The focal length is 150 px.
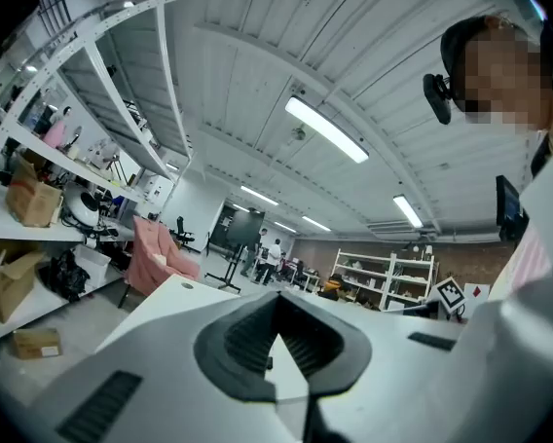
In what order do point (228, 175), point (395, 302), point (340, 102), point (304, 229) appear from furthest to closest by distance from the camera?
point (304, 229) > point (228, 175) > point (395, 302) > point (340, 102)

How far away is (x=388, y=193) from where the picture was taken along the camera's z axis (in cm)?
252.9

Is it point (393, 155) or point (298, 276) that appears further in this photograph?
point (298, 276)

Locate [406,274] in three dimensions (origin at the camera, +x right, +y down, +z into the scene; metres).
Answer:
(3.421, 1.391, 2.991)

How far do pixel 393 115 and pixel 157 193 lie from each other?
302.1cm

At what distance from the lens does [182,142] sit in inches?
58.20

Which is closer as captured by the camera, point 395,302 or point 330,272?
point 395,302

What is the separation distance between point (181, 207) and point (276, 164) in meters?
3.664

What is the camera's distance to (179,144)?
155.8cm

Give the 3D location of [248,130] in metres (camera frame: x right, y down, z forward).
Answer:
(-0.507, -1.654, 2.408)

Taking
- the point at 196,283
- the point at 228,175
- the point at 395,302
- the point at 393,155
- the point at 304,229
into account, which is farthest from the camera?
the point at 304,229

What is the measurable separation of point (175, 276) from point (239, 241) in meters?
2.358

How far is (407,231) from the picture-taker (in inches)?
119.16

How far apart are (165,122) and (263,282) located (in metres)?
4.512

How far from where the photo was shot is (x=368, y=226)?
3.914m

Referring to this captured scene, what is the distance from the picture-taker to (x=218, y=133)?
2.576 m

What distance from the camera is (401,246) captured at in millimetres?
3401

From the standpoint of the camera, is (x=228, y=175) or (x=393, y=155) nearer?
(x=393, y=155)

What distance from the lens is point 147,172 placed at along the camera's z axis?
1637mm

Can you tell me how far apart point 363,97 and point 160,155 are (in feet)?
9.097

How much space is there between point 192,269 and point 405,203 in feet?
10.698

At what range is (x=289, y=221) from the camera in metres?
5.359

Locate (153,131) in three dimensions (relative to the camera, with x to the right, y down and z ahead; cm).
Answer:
(-158.9, -115.7, 138.9)
